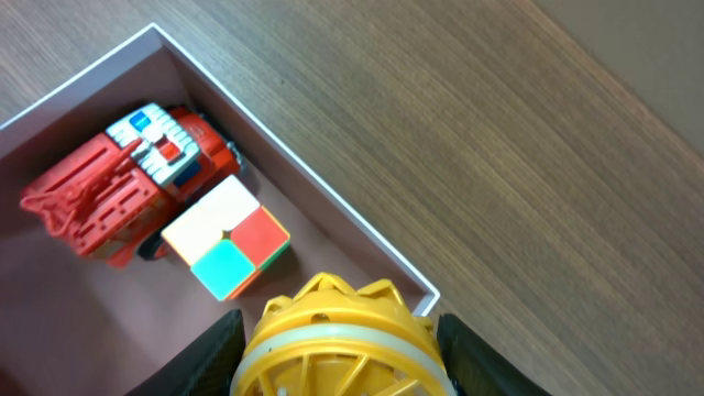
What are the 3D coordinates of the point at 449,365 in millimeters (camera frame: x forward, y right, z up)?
(83, 23, -39)

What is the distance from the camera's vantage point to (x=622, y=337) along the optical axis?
277mm

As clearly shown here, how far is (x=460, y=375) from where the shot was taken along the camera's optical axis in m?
0.076

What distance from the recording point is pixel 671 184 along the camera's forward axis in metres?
0.322

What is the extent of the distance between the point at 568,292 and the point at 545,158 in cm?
11.0

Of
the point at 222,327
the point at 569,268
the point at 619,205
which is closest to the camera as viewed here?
the point at 222,327

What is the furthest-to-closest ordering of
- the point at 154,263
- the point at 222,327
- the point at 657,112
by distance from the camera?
1. the point at 657,112
2. the point at 154,263
3. the point at 222,327

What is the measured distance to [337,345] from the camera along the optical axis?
0.069m

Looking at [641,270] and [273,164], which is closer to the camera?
[273,164]

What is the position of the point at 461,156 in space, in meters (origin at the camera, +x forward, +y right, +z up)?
(0.290, 0.092, 0.033)

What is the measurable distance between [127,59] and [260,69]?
0.117 m

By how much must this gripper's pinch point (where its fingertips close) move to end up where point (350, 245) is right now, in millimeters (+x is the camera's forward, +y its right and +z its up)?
(124, 1, 5)

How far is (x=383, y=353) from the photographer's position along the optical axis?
0.070m

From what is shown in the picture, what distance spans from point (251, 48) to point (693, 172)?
41.1 centimetres

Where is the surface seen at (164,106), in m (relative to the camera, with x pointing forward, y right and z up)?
(0.213, -0.111, 0.054)

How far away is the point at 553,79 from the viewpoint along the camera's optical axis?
1.071ft

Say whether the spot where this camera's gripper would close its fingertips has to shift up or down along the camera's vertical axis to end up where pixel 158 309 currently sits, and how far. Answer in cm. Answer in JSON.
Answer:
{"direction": "down", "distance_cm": 3.6}

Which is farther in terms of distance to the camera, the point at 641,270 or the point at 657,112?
the point at 657,112

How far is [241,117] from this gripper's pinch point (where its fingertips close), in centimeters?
12.6

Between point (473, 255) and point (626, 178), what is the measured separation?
0.556ft

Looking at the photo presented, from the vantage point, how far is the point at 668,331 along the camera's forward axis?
11.23 inches

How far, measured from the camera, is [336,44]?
0.294m

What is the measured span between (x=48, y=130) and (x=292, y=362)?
17.0 cm

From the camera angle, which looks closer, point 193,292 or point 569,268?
point 193,292

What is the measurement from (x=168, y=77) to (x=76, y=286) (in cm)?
14.1

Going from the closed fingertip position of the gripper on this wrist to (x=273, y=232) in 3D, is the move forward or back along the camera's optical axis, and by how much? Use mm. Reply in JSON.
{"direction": "forward", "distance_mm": 101}

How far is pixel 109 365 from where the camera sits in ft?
0.694
